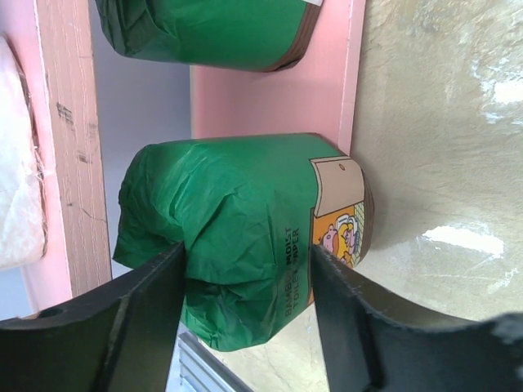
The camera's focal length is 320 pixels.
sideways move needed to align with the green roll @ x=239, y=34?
0.7 cm left.

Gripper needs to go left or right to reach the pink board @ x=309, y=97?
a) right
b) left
a

